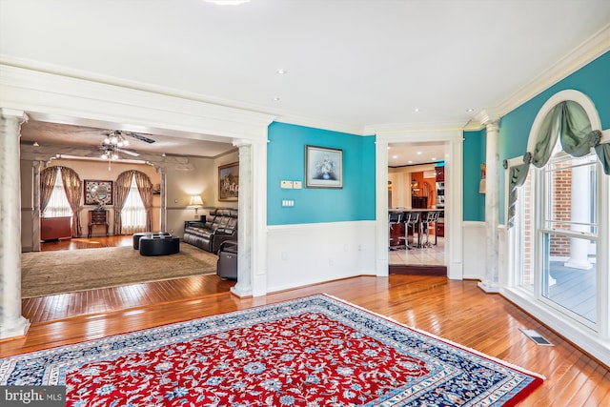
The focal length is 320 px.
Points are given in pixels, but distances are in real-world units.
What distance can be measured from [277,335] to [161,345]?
1.08 metres

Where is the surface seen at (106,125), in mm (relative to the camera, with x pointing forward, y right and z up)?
(3672, -2308, 908)

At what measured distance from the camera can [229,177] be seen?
32.0ft

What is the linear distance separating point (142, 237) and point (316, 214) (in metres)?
4.82

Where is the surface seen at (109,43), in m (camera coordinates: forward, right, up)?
(2.70, -1.67, 1.37)

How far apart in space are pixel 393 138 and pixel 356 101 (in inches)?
64.1

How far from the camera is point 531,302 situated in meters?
3.79

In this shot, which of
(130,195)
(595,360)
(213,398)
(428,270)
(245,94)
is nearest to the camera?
(213,398)

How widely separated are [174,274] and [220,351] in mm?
3237

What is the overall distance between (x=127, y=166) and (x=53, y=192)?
7.74 feet

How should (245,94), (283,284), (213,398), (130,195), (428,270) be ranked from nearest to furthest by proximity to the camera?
(213,398) < (245,94) < (283,284) < (428,270) < (130,195)

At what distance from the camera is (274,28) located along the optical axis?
8.14 feet

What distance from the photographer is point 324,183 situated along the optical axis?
17.6 ft

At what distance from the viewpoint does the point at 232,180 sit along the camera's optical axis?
9570 mm

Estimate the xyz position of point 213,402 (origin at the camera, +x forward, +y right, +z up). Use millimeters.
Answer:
(2105, -613, -1327)

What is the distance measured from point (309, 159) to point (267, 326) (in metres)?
2.73

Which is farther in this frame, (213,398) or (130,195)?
(130,195)

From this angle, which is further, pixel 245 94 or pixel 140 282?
pixel 140 282

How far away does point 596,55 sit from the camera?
9.00 ft

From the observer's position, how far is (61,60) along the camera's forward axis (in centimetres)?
303

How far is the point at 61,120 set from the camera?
3404 mm

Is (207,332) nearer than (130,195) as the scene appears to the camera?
Yes

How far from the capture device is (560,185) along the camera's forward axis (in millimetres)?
3598
